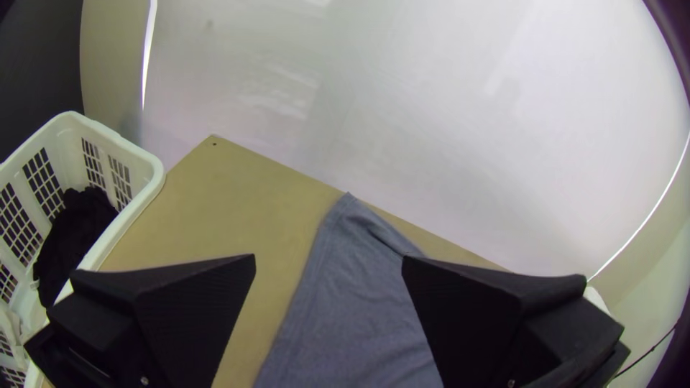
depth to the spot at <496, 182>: 485 mm.
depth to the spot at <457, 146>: 462 mm.
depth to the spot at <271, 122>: 527 mm.
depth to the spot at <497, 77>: 351 mm.
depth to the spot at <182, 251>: 262 mm.
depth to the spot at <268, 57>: 433 mm.
